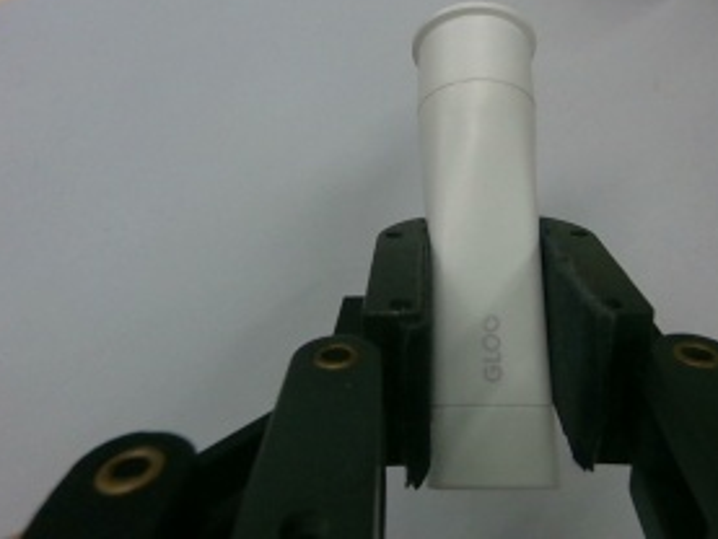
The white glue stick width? Somewhere near 0.016 meters.
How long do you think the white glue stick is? Roughly 0.075 meters at its longest.
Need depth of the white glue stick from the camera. I'd say 0.089 meters.
